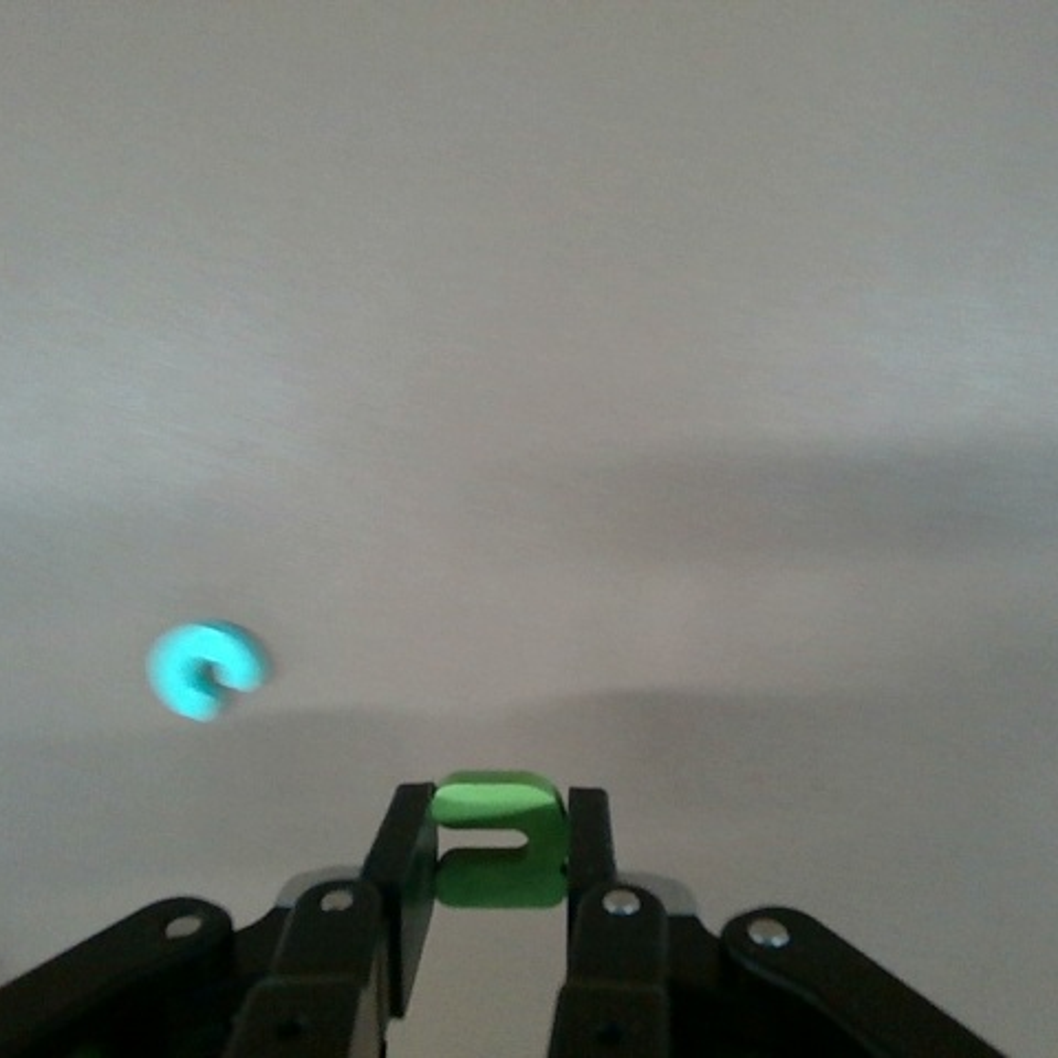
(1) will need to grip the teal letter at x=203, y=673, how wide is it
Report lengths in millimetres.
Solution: 29
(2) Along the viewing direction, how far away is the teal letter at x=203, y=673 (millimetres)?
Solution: 230
